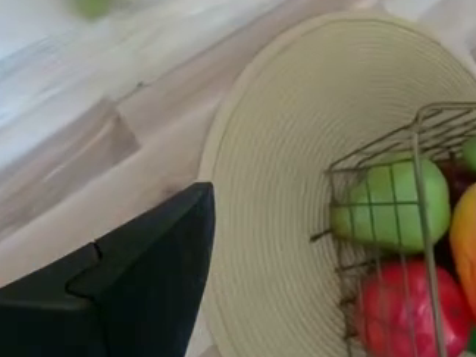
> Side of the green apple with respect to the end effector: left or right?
Right.
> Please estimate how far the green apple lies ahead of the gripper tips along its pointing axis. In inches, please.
The green apple: 8.0 in.
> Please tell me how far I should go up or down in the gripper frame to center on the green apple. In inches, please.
Offset is 5.1 in down.
